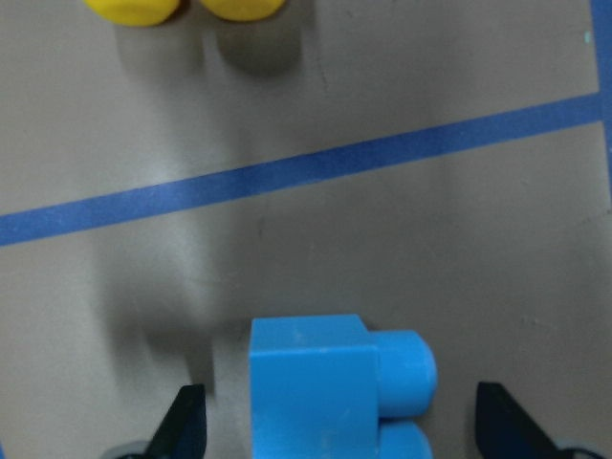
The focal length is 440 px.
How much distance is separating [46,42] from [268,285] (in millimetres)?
105

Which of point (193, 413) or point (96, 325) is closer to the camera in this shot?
point (193, 413)

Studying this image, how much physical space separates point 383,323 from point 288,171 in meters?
0.064

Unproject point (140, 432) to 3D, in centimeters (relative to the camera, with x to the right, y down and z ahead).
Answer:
(-6.0, 7.2, 15.8)

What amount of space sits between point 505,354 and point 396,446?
0.184 feet

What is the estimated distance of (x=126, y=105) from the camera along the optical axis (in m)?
0.144

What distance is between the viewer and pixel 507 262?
6.32 inches

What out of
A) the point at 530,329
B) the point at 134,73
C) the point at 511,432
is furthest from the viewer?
the point at 530,329

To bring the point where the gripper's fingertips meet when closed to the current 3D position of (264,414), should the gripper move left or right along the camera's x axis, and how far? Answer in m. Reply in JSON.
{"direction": "left", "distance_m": 0.025}

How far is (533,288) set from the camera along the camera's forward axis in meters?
0.163

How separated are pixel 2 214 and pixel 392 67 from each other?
13.8cm

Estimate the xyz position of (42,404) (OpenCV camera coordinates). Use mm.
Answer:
(-93, 61, 154)

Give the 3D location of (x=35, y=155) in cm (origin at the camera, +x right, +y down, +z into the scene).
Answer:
(-8.8, -2.5, 14.4)

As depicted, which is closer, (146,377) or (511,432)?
(511,432)

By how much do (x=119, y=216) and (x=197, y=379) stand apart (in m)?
0.063

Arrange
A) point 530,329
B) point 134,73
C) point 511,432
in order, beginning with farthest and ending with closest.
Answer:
point 530,329, point 134,73, point 511,432

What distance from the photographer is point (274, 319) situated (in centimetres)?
15.3

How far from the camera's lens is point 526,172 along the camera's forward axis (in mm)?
157

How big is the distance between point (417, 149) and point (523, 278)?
0.062 meters

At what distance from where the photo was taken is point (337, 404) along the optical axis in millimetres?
129

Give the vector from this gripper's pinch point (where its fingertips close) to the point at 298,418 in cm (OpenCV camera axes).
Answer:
(-1.5, -0.3, -3.2)

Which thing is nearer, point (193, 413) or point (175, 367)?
point (193, 413)

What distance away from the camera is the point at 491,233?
0.521 ft

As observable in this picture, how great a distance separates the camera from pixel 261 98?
14.7cm

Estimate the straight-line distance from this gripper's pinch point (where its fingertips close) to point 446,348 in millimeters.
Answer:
41

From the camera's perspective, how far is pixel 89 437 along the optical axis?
0.515 feet
